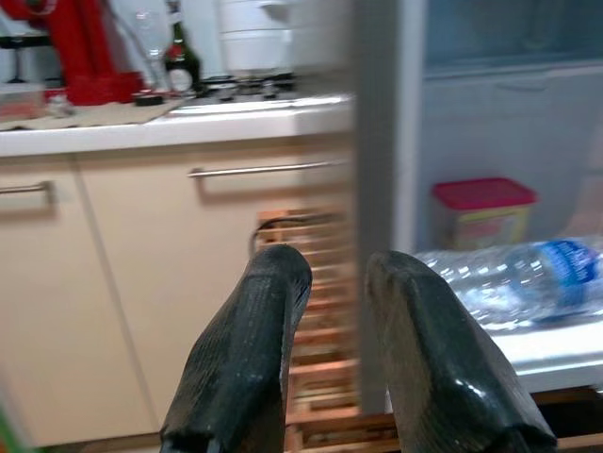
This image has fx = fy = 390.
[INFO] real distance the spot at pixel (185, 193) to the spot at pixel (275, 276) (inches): 24
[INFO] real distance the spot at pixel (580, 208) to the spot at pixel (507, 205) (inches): 6
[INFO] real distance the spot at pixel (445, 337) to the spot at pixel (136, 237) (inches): 27
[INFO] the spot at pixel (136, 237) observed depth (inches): 27
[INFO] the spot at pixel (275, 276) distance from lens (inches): 3
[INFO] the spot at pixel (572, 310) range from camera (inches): 11
